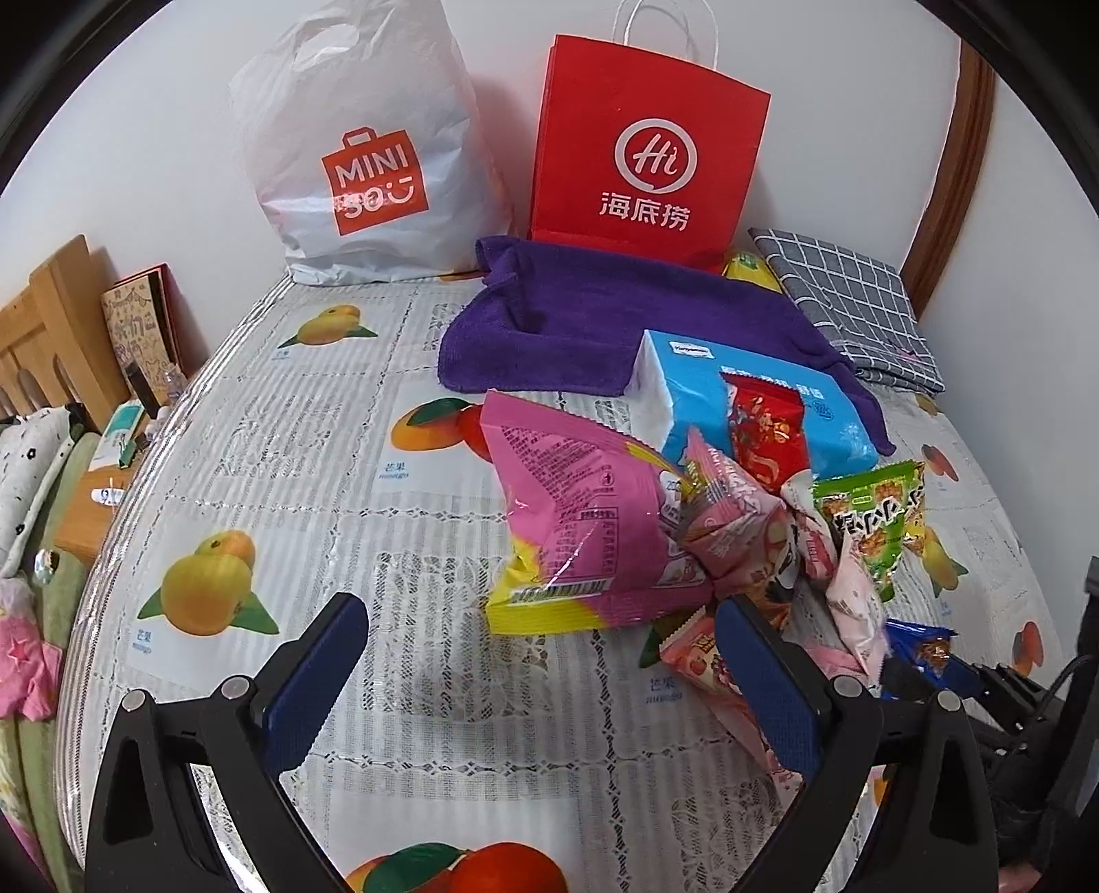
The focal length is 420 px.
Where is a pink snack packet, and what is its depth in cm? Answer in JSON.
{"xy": [593, 500], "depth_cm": 15.4}
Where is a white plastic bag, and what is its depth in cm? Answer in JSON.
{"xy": [368, 162], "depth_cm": 27.6}
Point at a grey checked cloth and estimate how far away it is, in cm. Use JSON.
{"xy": [852, 296], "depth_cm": 44.3}
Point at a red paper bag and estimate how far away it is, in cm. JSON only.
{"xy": [646, 141], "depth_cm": 30.3}
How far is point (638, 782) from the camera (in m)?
0.132
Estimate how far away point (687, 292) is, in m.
0.414
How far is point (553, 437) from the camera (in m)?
0.169
